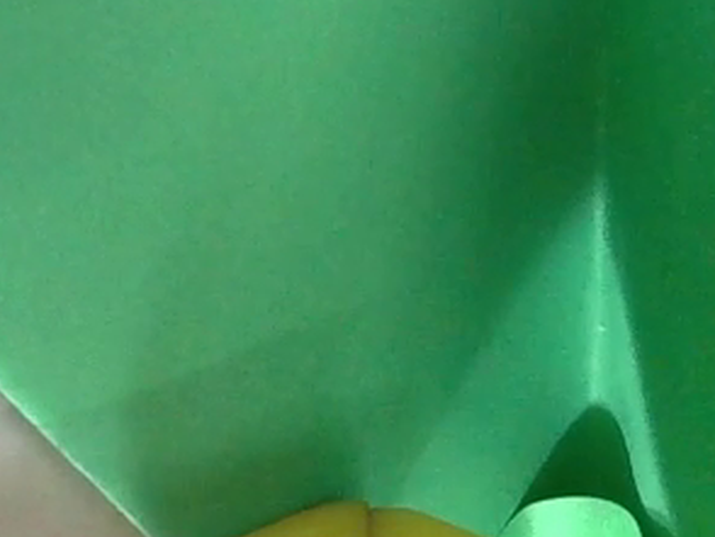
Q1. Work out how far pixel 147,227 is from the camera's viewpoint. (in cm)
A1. 7.0 cm

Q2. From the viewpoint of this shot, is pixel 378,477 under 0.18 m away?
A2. yes

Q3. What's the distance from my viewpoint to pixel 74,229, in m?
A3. 0.067 m

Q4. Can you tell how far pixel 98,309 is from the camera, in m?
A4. 0.070 m

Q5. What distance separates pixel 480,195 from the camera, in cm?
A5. 9.2 cm

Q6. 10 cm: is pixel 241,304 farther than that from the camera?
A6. no

